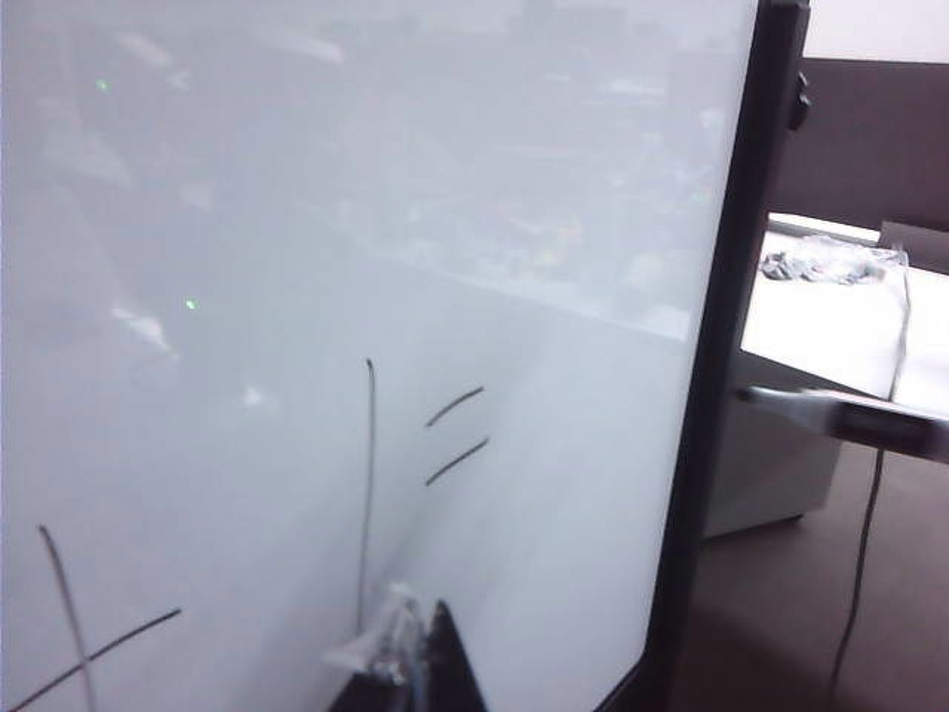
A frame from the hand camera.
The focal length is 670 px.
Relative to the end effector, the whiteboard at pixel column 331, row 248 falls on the left.
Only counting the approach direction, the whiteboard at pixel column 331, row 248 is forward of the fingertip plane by 129 millimeters.
